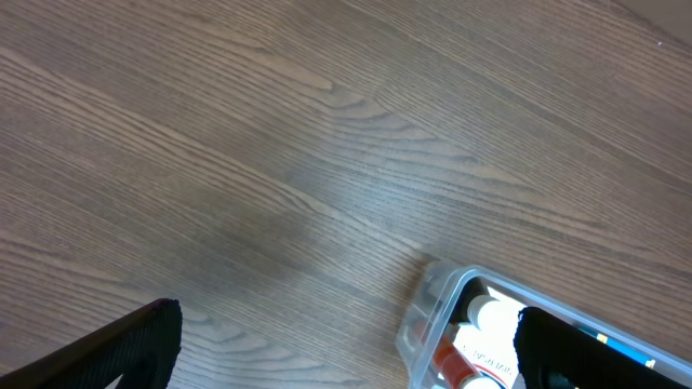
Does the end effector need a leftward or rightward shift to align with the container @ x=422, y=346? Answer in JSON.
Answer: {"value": "right"}
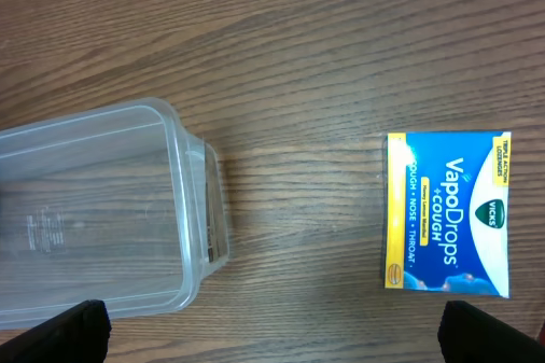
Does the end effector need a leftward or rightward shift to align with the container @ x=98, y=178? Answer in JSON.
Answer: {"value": "left"}
